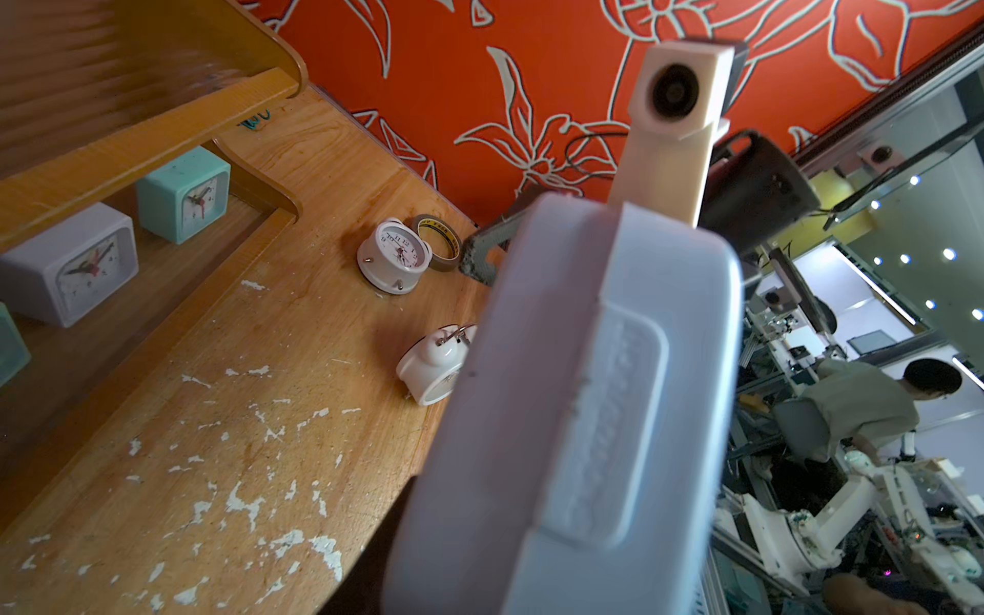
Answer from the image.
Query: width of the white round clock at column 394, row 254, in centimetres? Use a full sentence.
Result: The white round clock at column 394, row 254 has a width of 8 centimetres.
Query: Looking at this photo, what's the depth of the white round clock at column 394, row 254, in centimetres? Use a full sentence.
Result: The distance between the lens and the white round clock at column 394, row 254 is 45 centimetres.
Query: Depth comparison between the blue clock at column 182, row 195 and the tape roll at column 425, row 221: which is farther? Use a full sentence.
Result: As for the blue clock at column 182, row 195 and the tape roll at column 425, row 221, the farther away is the tape roll.
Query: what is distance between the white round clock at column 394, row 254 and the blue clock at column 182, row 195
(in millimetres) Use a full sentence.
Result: Between the white round clock at column 394, row 254 and the blue clock at column 182, row 195, the distance is 216 millimetres.
